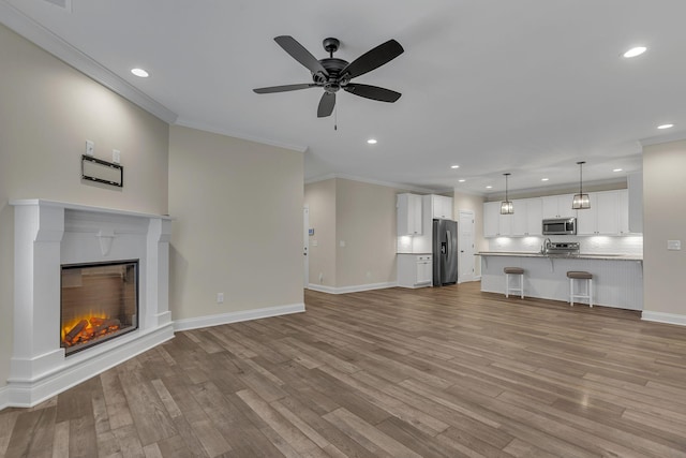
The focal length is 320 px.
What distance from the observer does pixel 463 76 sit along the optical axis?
3.05 meters

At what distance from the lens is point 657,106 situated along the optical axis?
3664 mm

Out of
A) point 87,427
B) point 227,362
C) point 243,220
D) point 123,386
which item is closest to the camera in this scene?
point 87,427

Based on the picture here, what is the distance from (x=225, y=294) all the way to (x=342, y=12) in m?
3.72

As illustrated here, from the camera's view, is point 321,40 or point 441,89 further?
point 441,89

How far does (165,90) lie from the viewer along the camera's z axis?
133 inches

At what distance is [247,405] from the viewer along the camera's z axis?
2318 millimetres

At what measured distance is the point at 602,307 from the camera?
5902 millimetres

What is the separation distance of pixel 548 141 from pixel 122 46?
5.49 metres

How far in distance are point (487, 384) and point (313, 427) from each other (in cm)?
151

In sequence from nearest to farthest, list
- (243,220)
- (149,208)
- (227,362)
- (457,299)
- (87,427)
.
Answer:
(87,427)
(227,362)
(149,208)
(243,220)
(457,299)

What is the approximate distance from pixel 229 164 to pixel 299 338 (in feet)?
8.48

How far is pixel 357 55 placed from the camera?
2.71m

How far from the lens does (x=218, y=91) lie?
133 inches

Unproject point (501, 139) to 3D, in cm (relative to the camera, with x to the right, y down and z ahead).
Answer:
(242, -136, 492)

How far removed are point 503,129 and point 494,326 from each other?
9.02 ft

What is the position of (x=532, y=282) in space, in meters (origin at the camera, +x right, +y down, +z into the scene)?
(4.02, 1.14, 6.83)

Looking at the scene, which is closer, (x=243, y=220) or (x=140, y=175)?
(x=140, y=175)

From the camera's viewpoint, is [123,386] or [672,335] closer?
[123,386]

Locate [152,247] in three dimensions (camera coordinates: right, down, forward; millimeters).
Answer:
(-2192, 210, 3701)

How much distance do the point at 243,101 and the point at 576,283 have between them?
6777 millimetres

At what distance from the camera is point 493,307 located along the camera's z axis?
580cm

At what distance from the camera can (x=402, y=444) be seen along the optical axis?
188 centimetres
